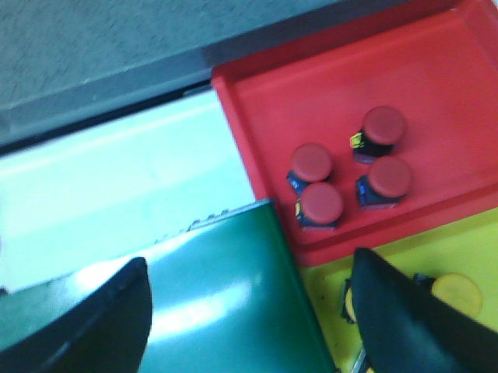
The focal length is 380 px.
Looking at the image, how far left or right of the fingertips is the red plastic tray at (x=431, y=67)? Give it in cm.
right: 20.5

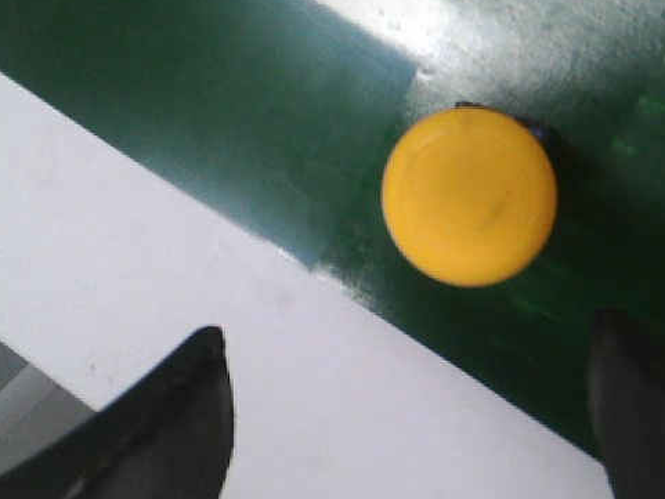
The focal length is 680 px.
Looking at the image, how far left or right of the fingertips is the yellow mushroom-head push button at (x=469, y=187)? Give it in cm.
right: 1.1

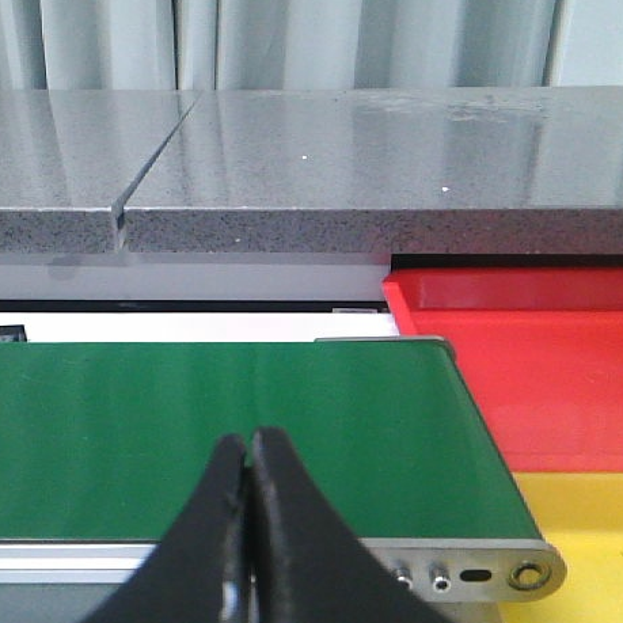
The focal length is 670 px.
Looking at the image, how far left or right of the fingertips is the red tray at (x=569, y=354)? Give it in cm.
right: 23.4

